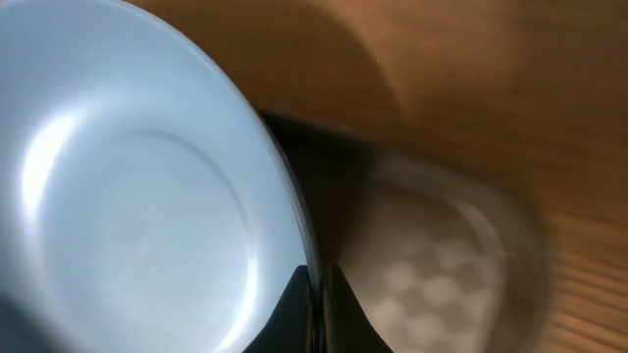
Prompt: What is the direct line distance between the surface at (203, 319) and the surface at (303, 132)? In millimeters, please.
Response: About 103 mm, straight-line.

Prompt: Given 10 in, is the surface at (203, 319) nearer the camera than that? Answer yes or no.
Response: yes

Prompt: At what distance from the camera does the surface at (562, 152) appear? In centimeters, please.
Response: 13.1 cm or so.

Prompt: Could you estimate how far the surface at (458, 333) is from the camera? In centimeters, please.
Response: It's roughly 13.9 cm from the lens.

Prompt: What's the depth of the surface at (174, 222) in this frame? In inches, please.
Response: The camera is 6.1 in from the surface at (174, 222).

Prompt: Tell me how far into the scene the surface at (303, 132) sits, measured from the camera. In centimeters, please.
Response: I'd estimate 15.2 cm.

